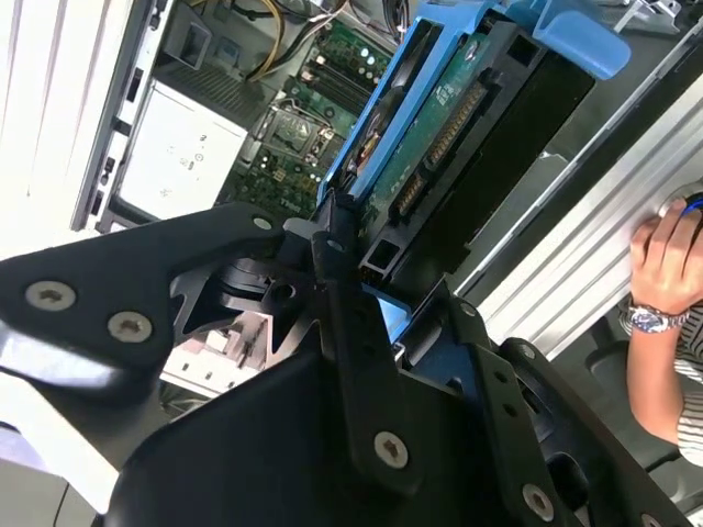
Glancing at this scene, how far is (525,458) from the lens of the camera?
0.248 feet

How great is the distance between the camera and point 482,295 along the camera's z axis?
40.5 cm

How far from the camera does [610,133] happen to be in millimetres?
328

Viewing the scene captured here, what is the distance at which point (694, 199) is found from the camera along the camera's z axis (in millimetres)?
510

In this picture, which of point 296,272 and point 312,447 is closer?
point 312,447

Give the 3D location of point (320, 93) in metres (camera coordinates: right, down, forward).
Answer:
(-0.031, -0.177, 0.458)

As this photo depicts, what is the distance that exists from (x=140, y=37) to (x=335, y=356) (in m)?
0.317

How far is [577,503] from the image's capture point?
0.088 meters

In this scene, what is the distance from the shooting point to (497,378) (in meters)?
0.094

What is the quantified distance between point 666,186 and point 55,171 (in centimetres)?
75.6

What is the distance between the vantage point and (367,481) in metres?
0.058

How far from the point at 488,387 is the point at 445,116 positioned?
0.218ft

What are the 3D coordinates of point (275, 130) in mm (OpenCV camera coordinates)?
(-80, -142, 469)

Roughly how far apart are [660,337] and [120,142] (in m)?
0.711

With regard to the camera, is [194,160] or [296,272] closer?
[296,272]

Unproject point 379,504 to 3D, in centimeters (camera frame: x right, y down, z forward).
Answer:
(0.4, 3.4, 6.0)

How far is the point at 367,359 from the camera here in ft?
0.260

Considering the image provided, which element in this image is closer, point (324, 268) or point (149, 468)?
point (149, 468)

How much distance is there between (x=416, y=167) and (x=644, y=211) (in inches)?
22.14

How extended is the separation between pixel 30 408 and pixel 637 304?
703 mm

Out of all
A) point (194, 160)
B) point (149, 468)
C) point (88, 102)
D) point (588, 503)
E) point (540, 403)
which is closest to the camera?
point (149, 468)

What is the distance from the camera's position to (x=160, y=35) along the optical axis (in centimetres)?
30.1

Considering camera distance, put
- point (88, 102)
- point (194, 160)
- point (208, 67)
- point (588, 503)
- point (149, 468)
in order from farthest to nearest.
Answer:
point (88, 102)
point (208, 67)
point (194, 160)
point (588, 503)
point (149, 468)
